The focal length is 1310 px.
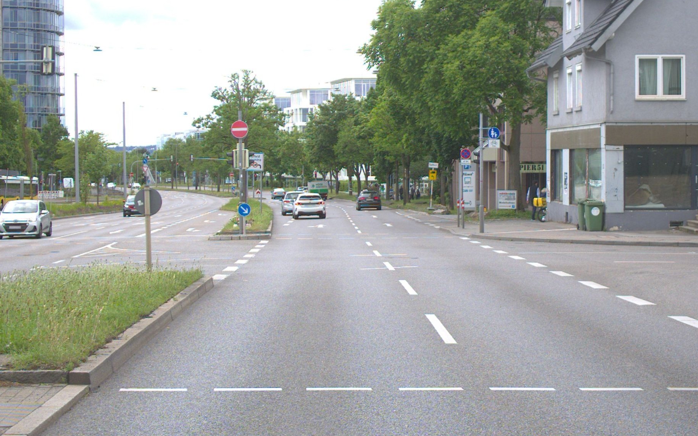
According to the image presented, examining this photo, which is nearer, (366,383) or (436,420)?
(436,420)

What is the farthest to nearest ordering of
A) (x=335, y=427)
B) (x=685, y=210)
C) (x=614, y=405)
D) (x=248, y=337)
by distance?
(x=685, y=210) > (x=248, y=337) > (x=614, y=405) > (x=335, y=427)

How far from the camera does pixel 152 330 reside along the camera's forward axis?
12.7 metres

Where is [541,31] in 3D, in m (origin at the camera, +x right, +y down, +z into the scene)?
(8.75, -8.38, 59.47)

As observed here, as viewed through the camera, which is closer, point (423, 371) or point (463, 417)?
point (463, 417)

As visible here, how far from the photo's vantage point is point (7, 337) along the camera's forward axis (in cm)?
1140

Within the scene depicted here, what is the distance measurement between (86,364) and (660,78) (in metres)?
36.4

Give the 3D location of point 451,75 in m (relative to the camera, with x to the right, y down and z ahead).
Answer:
(4.68, -6.50, 60.13)

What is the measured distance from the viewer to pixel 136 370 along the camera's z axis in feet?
36.5

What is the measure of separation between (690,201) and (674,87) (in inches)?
152

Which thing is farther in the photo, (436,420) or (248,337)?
(248,337)

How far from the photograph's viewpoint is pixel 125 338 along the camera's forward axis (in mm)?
11925

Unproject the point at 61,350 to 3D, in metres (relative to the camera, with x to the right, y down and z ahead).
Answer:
(-2.26, 1.04, 10.31)

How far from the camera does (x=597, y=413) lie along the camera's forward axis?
9.21 meters

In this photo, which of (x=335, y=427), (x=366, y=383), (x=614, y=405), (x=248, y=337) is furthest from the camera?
(x=248, y=337)

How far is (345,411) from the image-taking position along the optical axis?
913cm

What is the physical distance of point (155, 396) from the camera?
9.76 m

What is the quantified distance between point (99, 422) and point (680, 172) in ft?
145

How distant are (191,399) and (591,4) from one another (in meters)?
40.9

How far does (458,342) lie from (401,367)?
1.87 m

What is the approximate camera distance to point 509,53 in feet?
190

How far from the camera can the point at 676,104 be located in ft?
143

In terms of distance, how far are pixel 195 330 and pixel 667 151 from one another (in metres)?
32.3
